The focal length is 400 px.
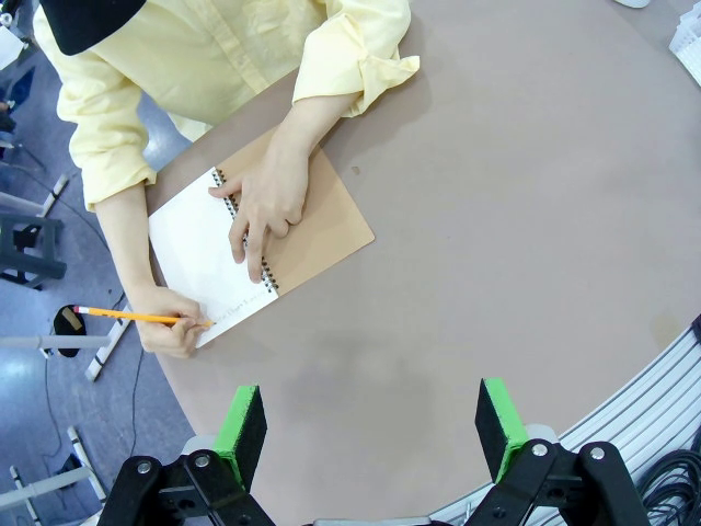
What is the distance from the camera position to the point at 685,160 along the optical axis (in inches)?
15.33

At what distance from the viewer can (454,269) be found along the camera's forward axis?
44.8 cm

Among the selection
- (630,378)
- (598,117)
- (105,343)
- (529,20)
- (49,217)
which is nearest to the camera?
(630,378)

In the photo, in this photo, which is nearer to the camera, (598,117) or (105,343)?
(598,117)

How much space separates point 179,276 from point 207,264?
5.0 centimetres

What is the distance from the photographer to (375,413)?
0.45 metres

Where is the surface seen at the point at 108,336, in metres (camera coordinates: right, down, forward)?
(-1.104, 0.314, 1.569)

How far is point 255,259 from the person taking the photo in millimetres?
469

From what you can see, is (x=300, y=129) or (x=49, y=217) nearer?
(x=300, y=129)

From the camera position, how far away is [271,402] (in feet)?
1.57

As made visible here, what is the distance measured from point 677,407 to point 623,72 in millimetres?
543

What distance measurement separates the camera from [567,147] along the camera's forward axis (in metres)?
0.43

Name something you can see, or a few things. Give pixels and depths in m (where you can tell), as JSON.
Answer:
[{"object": "orange pencil", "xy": [130, 317]}, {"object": "table", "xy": [526, 220], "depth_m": 0.435}]

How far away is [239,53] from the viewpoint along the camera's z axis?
1.705 feet

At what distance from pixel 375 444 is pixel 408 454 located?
0.136 ft

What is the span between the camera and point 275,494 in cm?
46.4

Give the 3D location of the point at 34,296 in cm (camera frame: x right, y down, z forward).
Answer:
(-181.2, 16.0, 176.1)

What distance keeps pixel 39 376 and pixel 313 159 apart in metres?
2.27
